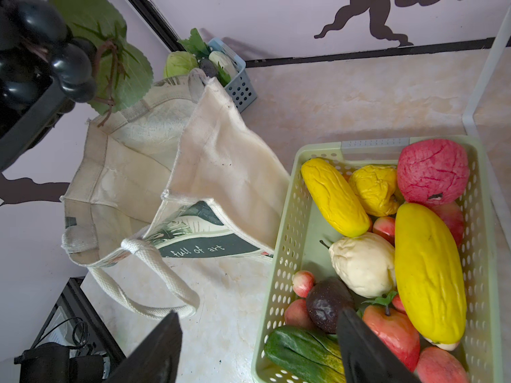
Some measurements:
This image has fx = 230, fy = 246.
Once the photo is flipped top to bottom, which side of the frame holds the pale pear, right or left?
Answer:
right
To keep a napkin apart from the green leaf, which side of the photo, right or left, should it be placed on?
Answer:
right
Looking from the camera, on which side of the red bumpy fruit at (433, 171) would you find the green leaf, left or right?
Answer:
left
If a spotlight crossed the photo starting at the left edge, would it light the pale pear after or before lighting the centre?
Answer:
after
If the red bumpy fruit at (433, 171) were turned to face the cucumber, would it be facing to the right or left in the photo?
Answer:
left
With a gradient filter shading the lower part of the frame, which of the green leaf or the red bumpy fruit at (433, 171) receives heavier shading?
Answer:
the red bumpy fruit
